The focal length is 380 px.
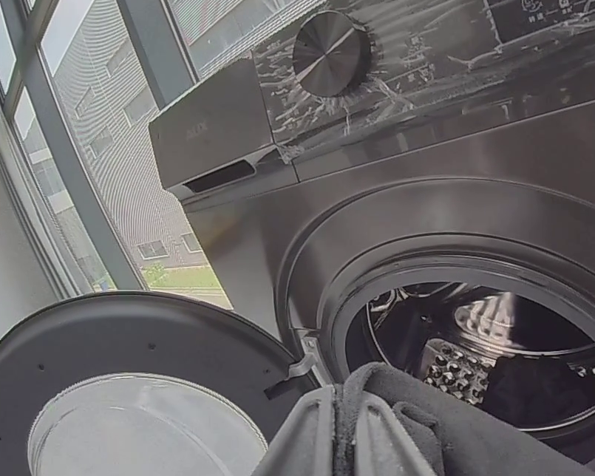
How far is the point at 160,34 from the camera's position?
1.229 meters

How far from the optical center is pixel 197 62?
128.7cm

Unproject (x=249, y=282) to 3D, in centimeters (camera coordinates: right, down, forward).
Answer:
(-5.6, 5.3, 45.4)

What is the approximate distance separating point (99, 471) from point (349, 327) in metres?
0.316

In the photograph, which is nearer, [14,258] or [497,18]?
[497,18]

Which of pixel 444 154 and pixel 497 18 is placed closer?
pixel 497 18

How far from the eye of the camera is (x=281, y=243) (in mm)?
382

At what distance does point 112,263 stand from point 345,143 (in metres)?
2.527

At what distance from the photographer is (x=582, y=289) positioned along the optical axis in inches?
8.97

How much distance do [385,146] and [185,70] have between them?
125.6 centimetres

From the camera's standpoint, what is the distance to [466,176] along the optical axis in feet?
0.768

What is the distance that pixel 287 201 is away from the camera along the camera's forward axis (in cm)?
34.7

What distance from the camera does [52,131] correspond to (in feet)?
7.228

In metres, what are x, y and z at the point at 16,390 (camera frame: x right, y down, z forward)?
(-0.313, 0.177, 0.370)

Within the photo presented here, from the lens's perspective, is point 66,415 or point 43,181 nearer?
point 66,415

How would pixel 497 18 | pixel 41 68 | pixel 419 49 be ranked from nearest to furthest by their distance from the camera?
pixel 497 18 < pixel 419 49 < pixel 41 68

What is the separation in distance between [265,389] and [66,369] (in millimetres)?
218

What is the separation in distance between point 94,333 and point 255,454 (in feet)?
0.744

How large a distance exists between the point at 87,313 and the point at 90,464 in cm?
16.9

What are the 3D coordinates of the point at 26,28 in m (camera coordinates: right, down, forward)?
(-1.838, -1.320, 2.029)

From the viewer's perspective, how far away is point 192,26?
4.022ft

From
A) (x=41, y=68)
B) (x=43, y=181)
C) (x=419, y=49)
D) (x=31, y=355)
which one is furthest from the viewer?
(x=43, y=181)

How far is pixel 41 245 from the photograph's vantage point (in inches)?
120.13
